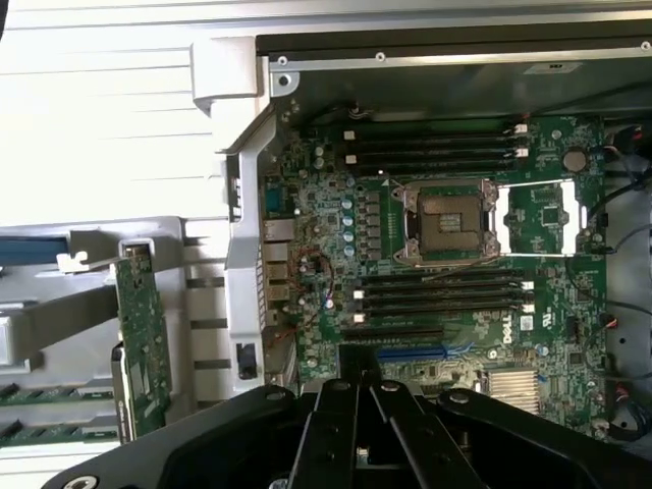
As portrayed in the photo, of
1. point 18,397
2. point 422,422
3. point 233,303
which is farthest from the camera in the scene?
point 18,397

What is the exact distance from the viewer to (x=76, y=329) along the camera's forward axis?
0.31 m

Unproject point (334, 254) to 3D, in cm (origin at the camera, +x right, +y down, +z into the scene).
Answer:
(0.8, 0.4, 35.8)

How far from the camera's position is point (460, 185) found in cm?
35.5

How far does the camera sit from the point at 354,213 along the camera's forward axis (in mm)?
355

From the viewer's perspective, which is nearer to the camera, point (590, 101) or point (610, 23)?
point (610, 23)

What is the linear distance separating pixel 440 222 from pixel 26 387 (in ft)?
1.36

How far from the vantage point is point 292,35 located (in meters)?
0.20

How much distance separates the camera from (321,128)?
13.85 inches

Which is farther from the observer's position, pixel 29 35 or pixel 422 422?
pixel 29 35

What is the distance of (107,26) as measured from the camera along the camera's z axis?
1.206ft

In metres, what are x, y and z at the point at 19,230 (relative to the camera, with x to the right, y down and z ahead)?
(-0.286, -0.017, 0.372)

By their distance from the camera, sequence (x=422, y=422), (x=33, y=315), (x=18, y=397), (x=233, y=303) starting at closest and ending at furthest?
(x=422, y=422), (x=233, y=303), (x=33, y=315), (x=18, y=397)

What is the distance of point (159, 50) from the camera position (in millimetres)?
368

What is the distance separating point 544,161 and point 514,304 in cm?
13.0

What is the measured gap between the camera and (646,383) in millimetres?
366

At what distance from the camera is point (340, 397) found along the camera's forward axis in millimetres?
104

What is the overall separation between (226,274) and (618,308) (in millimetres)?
368

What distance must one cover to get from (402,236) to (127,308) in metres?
0.23

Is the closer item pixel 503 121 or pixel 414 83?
pixel 414 83

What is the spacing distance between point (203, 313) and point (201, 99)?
22.8 centimetres

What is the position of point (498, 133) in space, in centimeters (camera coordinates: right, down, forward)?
(15.2, -10.1, 34.9)
